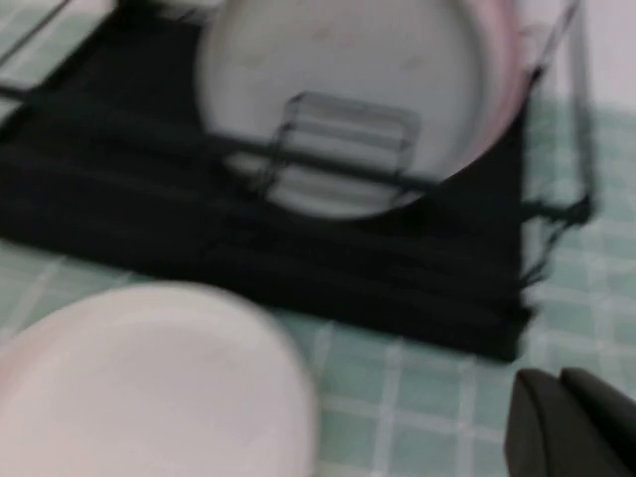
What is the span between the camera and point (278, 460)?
0.320m

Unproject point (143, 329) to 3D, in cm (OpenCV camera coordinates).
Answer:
(-10.0, 5.1, 36.2)

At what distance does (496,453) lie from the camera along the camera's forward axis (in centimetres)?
33.8

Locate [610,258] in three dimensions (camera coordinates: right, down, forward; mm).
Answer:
(217, 10, 437)

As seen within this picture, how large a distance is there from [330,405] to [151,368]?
4.15 inches

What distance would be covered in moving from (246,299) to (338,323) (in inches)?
2.39

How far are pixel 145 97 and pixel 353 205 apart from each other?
222mm

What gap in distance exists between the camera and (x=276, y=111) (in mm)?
397

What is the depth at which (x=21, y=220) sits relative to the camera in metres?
0.422

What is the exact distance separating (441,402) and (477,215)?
15.0 cm

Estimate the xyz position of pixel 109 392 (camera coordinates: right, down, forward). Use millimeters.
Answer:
(-112, 82, 338)

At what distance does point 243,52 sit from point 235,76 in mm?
17

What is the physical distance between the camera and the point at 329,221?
1.374 ft

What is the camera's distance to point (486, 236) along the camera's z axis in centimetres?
42.7

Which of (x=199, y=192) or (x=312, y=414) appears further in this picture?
(x=199, y=192)

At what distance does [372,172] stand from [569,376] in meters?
0.210

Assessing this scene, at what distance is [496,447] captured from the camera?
34.0 cm

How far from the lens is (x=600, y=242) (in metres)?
0.445

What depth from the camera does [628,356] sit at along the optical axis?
0.387m

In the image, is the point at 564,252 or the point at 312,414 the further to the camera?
the point at 564,252
